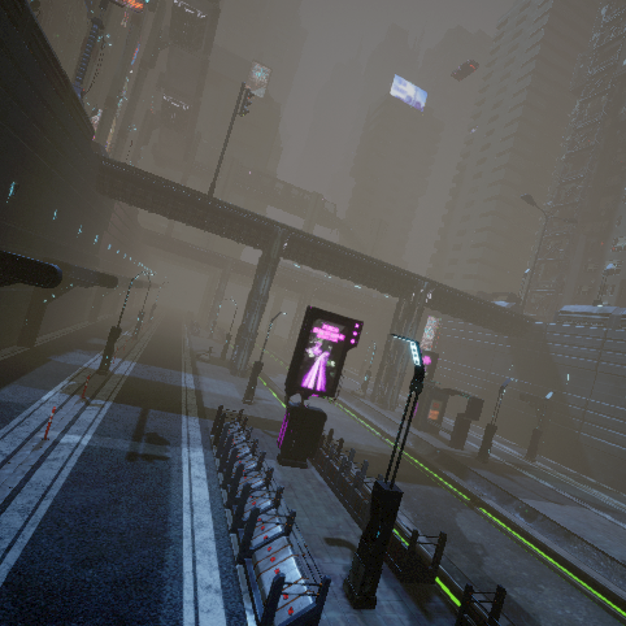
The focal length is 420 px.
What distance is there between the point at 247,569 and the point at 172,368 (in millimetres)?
21883

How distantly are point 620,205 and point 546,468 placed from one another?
38.8 meters

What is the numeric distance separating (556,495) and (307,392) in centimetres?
1701

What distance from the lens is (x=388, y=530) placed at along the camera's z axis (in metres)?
8.49

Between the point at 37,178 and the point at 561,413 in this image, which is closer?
the point at 37,178

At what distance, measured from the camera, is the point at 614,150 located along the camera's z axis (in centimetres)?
5300

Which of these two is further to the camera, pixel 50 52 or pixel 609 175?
pixel 609 175

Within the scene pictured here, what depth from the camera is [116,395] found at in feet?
62.4

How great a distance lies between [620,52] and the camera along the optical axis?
53397mm

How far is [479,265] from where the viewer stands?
7275 centimetres

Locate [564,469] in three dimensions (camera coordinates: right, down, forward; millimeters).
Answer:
(19995, 12441, 31210)

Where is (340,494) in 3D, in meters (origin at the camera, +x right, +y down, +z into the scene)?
(0.98, 6.09, 13.75)

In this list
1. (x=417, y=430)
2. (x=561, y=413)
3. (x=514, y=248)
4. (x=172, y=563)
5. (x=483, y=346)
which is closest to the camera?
(x=172, y=563)

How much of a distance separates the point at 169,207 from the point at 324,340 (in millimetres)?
19385

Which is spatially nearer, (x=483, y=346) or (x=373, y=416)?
(x=373, y=416)

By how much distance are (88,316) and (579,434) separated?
4436 centimetres

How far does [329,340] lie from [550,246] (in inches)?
2115

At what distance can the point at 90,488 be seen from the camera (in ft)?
34.6

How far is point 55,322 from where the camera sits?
30.5 metres

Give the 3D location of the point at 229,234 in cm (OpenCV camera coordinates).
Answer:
(-615, -586, 3201)

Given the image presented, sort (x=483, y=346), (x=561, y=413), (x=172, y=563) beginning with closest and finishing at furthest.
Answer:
(x=172, y=563) → (x=561, y=413) → (x=483, y=346)

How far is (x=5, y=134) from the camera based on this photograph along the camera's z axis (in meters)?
15.7

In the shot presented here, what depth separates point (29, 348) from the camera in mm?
23404
